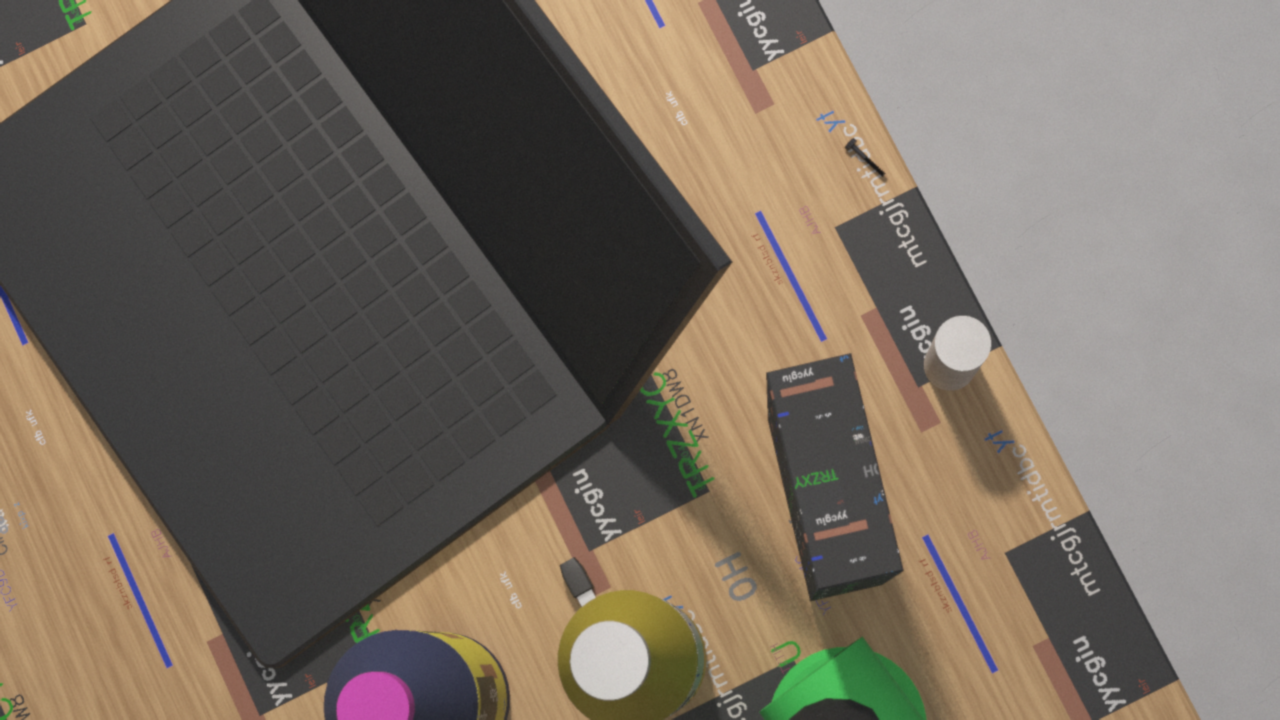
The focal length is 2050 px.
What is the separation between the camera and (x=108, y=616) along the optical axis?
3.416 feet

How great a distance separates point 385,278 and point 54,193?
0.180 metres

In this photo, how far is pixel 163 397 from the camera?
3.422 feet

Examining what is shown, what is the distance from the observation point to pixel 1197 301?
1.943m

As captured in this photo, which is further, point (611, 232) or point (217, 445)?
point (217, 445)

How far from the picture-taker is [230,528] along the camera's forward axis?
1.031 metres

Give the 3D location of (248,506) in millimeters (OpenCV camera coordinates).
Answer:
(-197, 74, 1032)

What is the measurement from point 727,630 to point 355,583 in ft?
0.613

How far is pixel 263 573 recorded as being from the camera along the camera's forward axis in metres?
1.027

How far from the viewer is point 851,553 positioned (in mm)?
842

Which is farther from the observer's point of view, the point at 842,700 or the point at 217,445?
the point at 217,445

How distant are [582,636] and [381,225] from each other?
32.7 cm

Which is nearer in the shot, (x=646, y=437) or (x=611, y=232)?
(x=611, y=232)

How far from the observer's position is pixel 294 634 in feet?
3.352

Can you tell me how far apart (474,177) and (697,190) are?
122 millimetres

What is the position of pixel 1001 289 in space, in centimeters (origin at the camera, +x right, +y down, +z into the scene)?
(34.5, -6.7, 195.7)

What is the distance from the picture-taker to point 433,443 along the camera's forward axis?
1.031 meters
